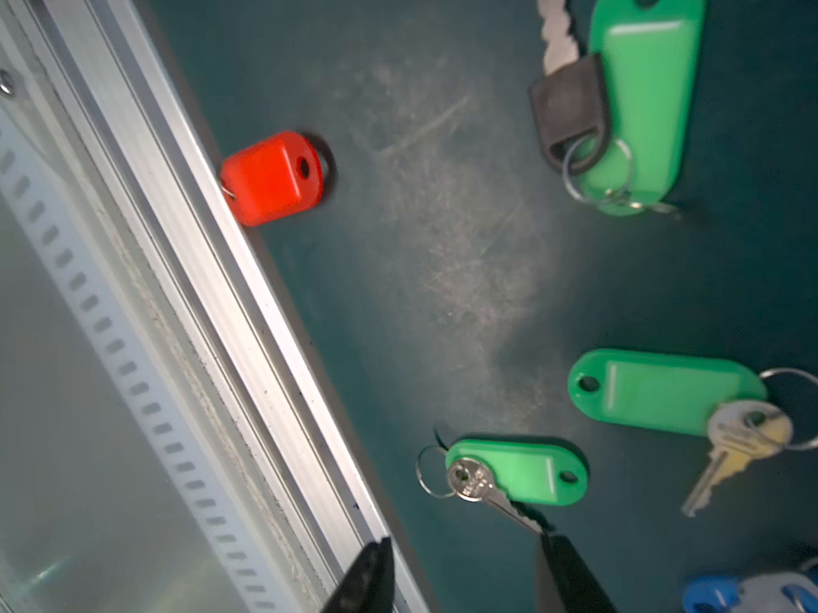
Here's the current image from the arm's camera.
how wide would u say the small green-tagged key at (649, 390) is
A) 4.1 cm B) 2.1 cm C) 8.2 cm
B) 2.1 cm
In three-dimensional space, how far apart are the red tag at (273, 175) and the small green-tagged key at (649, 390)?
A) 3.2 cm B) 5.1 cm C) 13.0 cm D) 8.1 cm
C) 13.0 cm
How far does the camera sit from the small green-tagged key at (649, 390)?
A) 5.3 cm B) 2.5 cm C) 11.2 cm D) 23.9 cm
C) 11.2 cm
